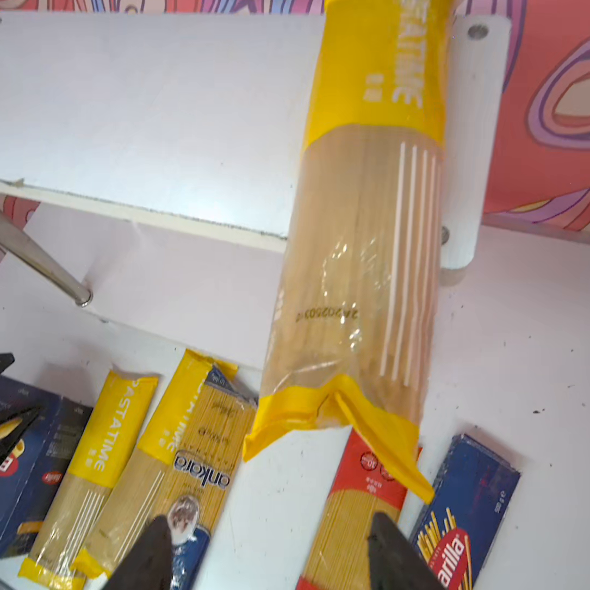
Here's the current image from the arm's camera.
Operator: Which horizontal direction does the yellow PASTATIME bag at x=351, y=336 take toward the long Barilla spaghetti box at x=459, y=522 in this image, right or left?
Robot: right
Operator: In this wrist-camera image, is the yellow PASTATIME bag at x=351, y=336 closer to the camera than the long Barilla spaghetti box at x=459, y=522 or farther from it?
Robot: closer
